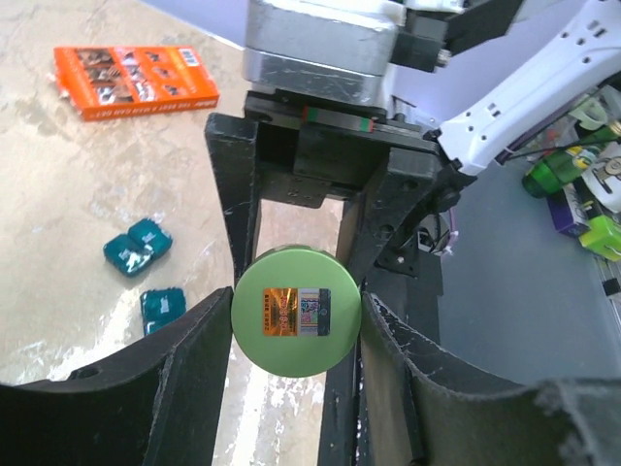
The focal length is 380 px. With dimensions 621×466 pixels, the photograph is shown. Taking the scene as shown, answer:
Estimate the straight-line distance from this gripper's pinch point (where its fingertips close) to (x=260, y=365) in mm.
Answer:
28

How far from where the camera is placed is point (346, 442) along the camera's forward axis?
0.392m

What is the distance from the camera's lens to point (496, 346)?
52.9 cm

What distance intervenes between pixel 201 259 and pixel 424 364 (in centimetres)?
37.7

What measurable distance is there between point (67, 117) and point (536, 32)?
698 mm

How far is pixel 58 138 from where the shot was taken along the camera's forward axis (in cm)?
42.4

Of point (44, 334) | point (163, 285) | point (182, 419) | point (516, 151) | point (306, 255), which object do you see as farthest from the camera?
point (516, 151)

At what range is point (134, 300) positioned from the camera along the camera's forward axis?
0.373m

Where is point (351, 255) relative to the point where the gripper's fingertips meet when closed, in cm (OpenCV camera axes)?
(2.7, -1.4, 5.1)

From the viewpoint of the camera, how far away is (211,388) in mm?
109

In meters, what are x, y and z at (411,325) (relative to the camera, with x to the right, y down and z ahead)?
(0.123, 0.116, 0.487)

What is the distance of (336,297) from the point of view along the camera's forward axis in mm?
141

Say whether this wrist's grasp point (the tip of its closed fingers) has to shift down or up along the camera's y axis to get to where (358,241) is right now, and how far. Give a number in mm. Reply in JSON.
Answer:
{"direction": "up", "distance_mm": 22}

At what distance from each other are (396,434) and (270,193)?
17.7cm

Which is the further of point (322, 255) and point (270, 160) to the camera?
point (270, 160)

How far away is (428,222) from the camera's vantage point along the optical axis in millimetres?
580

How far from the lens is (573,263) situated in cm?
71.1

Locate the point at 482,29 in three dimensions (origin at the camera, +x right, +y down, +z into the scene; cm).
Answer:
(9.3, -11.6, 21.1)

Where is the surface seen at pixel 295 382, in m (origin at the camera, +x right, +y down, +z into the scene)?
(-0.023, 0.154, 0.400)

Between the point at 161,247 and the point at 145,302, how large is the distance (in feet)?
0.201

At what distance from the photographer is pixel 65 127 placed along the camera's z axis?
0.433 metres

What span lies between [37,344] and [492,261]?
607 mm

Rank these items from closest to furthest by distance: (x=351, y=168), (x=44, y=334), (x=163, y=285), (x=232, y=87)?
(x=351, y=168) < (x=44, y=334) < (x=163, y=285) < (x=232, y=87)

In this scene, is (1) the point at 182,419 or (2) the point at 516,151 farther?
(2) the point at 516,151

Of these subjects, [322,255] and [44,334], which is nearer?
[322,255]

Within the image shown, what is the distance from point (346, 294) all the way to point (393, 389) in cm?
6.3

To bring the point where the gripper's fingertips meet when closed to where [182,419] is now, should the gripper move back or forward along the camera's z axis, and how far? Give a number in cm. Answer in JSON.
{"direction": "back", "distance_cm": 6.3}
